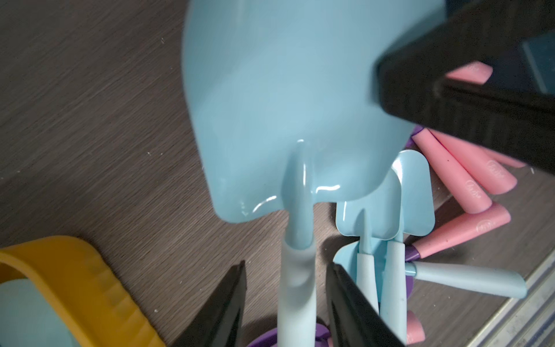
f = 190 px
Please state the horizontal and vertical adjustment that aligns the gripper's axis with the light blue shovel near column 285, row 90.
(A) right by 0.001 meters / up by 0.081 meters
(B) right by 0.001 meters / down by 0.081 meters

(A)

